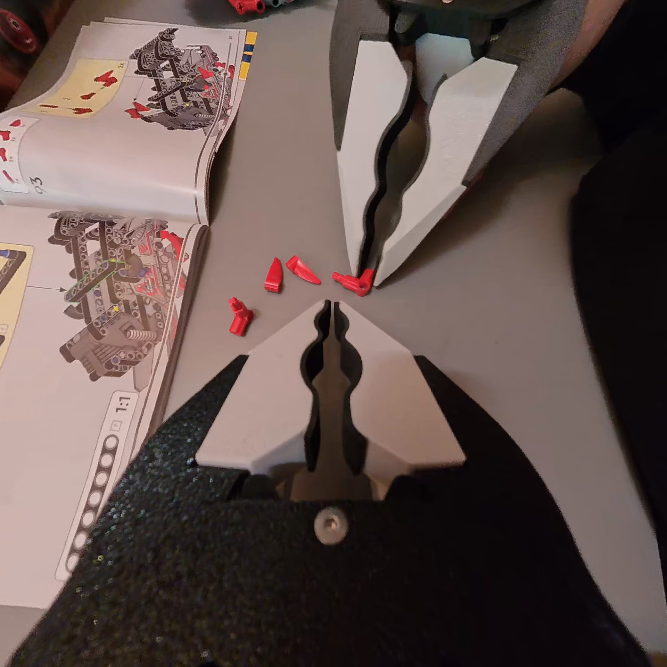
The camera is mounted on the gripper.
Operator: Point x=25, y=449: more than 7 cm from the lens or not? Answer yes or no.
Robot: Yes
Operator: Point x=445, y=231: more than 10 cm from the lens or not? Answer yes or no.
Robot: Yes
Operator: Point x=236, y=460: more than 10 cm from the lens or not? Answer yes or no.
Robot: No
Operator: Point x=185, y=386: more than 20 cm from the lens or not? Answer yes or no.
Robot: No
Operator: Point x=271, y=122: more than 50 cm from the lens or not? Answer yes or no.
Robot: No
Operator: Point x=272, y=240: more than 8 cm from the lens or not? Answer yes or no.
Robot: Yes
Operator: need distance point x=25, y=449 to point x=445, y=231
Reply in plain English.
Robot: Straight line: 26.0 cm.
